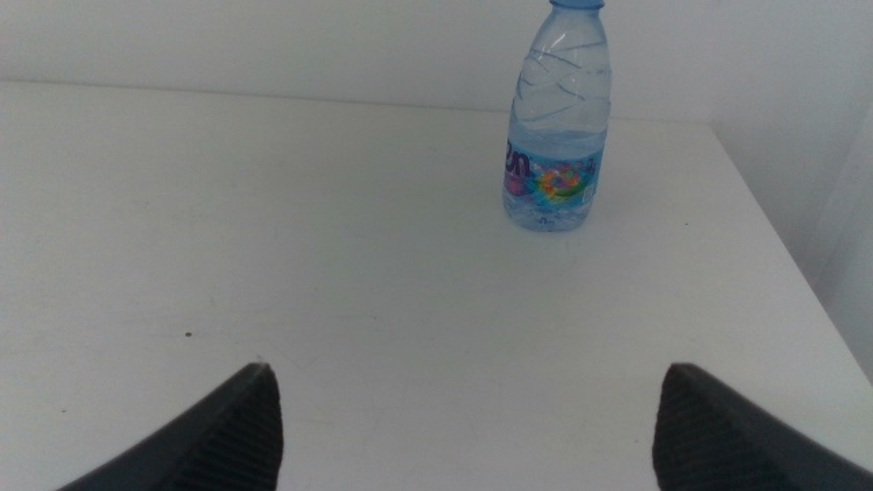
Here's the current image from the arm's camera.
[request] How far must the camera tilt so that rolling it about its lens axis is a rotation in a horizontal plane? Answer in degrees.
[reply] 54°
